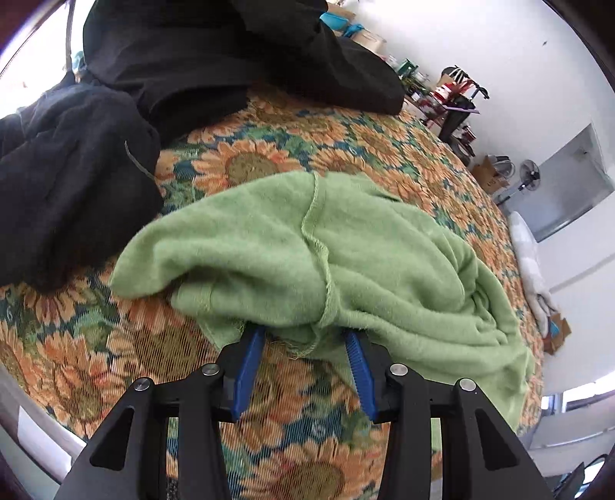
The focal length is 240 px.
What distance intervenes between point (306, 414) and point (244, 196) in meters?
0.123

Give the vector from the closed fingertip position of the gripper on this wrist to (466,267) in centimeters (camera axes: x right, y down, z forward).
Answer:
(14.0, -3.1, 3.9)

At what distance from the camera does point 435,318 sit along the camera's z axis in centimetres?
12.0

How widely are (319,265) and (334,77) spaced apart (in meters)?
0.216

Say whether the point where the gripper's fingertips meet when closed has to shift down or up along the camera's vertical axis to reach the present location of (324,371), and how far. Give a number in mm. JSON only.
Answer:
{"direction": "down", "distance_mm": 30}

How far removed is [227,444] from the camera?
0.300ft

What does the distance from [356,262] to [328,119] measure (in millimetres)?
203

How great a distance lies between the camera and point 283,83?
0.216 m

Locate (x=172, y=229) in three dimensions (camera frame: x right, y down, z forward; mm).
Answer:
(-61, -16, 95)

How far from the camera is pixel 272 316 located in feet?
0.325

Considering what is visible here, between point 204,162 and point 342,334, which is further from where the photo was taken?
point 204,162

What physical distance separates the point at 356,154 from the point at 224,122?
138mm

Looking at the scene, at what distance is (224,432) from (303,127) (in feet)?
0.862

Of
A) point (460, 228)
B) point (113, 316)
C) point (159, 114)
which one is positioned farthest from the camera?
point (460, 228)

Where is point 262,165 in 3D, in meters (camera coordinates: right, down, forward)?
(-0.034, -0.078, 0.173)

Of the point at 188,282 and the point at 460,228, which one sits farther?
the point at 460,228

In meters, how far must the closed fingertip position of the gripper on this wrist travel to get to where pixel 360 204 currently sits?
0.076

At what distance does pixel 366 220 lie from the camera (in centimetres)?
13.1

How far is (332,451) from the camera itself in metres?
0.108

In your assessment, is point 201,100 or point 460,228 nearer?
point 201,100

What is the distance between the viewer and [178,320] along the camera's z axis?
0.113m

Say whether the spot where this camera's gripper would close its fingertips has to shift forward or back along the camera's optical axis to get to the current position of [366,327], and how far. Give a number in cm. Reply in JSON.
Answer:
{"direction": "back", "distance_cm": 2.7}

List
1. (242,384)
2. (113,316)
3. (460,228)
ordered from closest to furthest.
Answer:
(242,384) < (113,316) < (460,228)

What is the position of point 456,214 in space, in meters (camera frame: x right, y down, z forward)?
(0.218, -0.070, 0.282)

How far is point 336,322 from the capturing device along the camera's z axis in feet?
0.335

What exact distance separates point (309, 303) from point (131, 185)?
0.391 ft

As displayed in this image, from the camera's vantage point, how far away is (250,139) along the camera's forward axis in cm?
18.2
